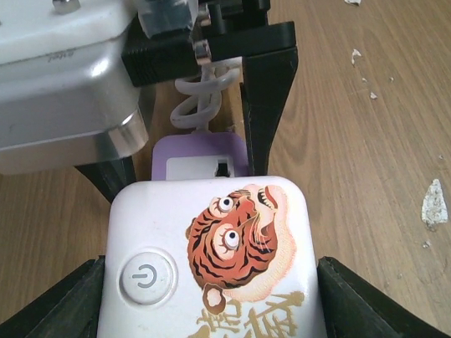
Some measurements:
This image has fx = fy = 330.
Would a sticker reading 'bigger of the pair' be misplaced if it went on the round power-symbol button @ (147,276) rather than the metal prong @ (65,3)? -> no
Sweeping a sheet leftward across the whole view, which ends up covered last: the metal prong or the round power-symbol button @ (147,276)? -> the metal prong
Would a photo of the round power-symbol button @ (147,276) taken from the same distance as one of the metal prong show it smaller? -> no
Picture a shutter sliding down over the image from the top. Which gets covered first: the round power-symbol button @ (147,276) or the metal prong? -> the metal prong
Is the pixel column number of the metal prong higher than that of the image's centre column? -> no
